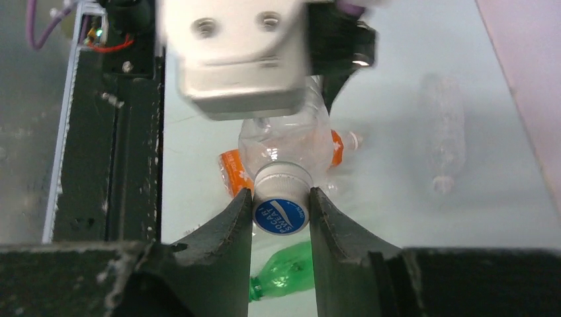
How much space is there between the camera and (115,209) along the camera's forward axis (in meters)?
0.372

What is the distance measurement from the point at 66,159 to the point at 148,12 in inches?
9.65

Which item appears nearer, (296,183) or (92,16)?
(296,183)

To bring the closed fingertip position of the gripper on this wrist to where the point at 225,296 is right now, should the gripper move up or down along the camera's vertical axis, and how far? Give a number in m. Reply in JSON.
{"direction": "down", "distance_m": 0.021}

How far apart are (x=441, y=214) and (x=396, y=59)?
12.19 inches

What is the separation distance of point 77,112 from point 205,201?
22.0 centimetres

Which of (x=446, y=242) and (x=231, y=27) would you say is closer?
(x=231, y=27)

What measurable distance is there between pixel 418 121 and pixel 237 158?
14.19 inches

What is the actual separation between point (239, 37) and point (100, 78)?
43.3 cm

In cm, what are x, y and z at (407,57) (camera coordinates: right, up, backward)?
(25.5, 20.9, -57.9)

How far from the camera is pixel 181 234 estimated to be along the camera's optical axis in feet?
1.255

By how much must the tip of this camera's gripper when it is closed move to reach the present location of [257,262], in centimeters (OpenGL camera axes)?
(-3.5, -12.5, -24.2)

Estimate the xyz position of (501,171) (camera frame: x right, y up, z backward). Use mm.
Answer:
(419, -24, -541)

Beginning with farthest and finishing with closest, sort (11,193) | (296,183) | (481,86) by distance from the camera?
(481,86), (11,193), (296,183)

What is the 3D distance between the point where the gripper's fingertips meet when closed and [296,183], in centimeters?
1.5

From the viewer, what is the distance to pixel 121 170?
388mm

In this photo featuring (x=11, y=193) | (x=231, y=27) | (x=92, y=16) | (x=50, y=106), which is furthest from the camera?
(x=92, y=16)

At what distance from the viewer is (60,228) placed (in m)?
0.350

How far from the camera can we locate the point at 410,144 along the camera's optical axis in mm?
511

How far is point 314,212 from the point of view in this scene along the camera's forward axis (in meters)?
0.123

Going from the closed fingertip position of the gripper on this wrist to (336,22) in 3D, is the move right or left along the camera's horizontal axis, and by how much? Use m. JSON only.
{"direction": "right", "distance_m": 0.017}

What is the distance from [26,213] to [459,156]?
0.616m

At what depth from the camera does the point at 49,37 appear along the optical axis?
425 millimetres

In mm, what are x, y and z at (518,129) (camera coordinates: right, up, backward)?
(494, 61, -589)

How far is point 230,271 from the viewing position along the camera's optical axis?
8.7cm

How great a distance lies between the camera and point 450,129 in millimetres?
475

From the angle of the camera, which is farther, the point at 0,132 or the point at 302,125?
the point at 0,132
